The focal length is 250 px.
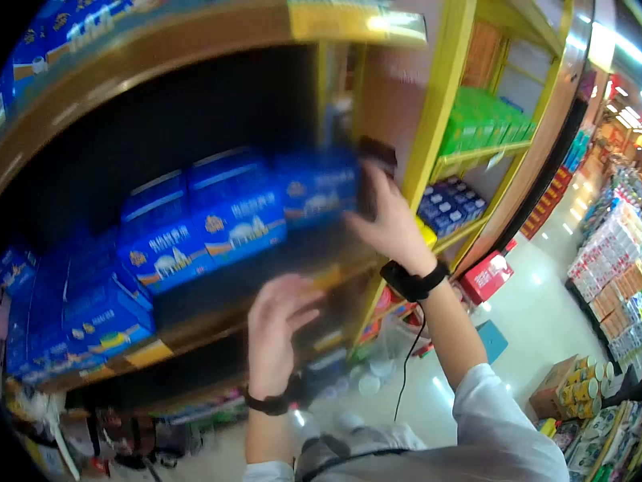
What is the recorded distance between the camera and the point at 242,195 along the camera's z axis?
0.328 metres

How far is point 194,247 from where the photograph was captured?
0.334 m

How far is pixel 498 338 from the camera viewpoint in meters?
1.145

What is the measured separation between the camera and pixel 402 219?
1.004 feet

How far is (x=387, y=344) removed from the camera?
1270 millimetres

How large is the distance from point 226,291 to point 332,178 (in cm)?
24.4

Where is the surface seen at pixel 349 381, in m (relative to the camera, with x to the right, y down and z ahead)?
(0.139, 0.734, 1.139)

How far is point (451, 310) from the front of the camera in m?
0.292

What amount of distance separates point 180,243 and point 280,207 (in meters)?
0.160

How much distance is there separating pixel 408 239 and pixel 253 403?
29.0 centimetres

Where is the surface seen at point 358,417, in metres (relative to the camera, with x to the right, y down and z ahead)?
(0.181, 0.942, 1.059)

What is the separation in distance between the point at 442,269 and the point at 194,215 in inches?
13.38

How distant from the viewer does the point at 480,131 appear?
297 millimetres

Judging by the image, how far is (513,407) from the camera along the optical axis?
0.186m

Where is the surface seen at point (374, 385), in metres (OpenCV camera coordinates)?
(0.276, 0.788, 1.150)

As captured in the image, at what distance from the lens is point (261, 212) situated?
1.153 ft

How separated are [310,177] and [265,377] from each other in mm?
285
